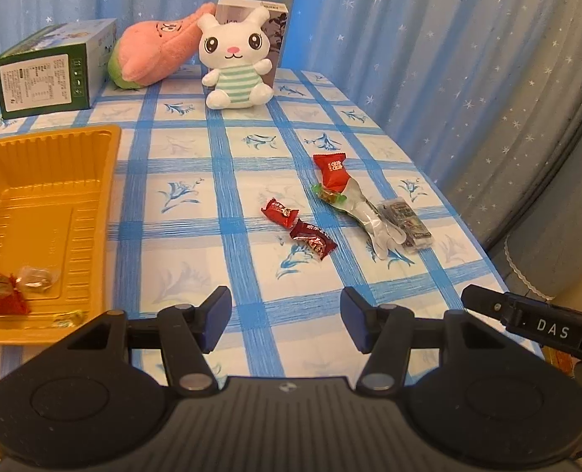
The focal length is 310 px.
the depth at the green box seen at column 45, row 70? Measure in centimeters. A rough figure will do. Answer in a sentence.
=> Measured from the camera, the green box seen at column 45, row 70 is 35 cm away.
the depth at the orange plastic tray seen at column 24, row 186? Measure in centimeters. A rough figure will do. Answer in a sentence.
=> Measured from the camera, the orange plastic tray seen at column 24, row 186 is 30 cm away.
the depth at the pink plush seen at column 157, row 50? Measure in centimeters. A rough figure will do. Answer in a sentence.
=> Measured from the camera, the pink plush seen at column 157, row 50 is 46 cm away.
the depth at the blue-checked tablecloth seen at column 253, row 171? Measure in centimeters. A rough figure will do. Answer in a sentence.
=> Measured from the camera, the blue-checked tablecloth seen at column 253, row 171 is 42 cm away.
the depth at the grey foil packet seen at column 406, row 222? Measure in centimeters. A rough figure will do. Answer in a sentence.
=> Measured from the camera, the grey foil packet seen at column 406, row 222 is 39 cm away.
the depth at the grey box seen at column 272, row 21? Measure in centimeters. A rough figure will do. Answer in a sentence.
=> Measured from the camera, the grey box seen at column 272, row 21 is 48 cm away.
